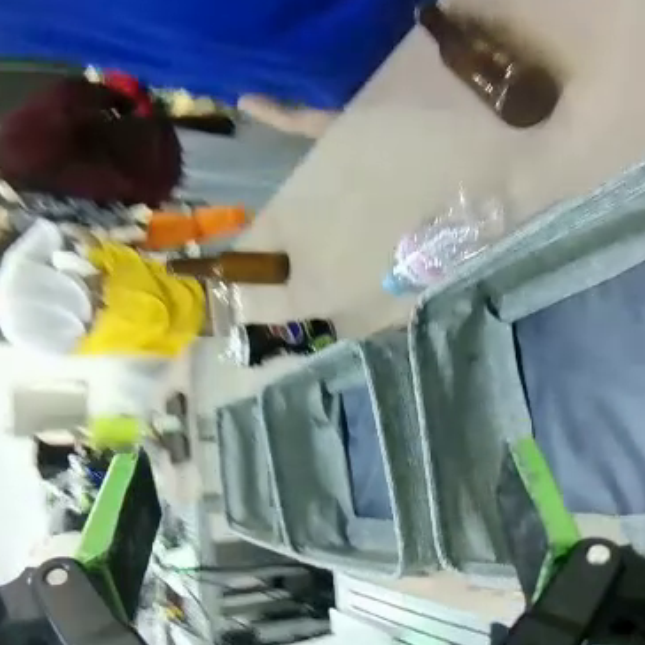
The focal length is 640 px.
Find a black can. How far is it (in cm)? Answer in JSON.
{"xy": [256, 342], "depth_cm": 79.8}
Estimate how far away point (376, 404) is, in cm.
53.7
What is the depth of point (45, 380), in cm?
541.0
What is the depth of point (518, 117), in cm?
45.3
